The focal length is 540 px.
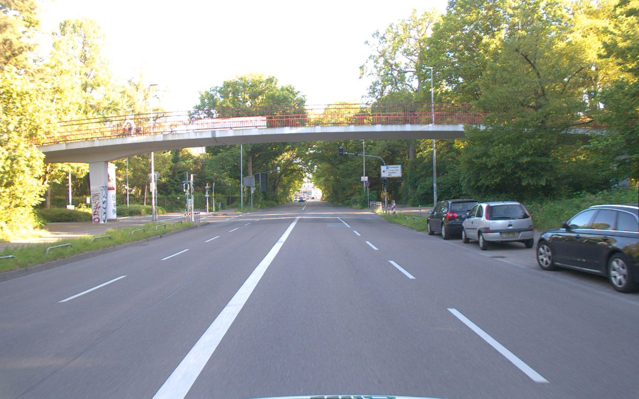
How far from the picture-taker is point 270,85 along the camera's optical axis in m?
76.5

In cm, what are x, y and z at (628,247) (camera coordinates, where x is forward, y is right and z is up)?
(911, 515, -83)

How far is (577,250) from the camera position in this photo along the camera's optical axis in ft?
35.4

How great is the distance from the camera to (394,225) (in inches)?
1181

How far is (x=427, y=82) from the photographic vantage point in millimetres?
45596

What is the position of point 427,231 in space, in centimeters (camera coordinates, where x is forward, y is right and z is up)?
(2542, 484, -158)

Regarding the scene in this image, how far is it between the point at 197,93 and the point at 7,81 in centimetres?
5745

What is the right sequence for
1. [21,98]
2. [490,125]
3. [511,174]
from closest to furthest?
[21,98]
[490,125]
[511,174]

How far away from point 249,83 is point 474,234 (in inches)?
2562

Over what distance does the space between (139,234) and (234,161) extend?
5191 centimetres

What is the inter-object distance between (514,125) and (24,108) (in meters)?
22.4

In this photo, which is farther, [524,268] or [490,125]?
[490,125]

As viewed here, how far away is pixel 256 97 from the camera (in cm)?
7896

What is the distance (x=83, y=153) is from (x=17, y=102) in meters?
13.4

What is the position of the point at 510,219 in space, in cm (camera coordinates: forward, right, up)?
(1648, 568, -68)

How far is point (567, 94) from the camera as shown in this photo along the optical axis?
27.8 m

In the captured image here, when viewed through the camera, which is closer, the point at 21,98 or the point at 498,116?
the point at 21,98

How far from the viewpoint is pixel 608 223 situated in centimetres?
1000

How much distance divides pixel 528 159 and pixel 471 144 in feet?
15.1

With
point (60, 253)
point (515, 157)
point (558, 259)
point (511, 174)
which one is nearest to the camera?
point (558, 259)

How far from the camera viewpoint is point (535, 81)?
972 inches

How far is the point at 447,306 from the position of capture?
25.3 feet

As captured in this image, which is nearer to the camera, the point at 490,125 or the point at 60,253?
the point at 60,253
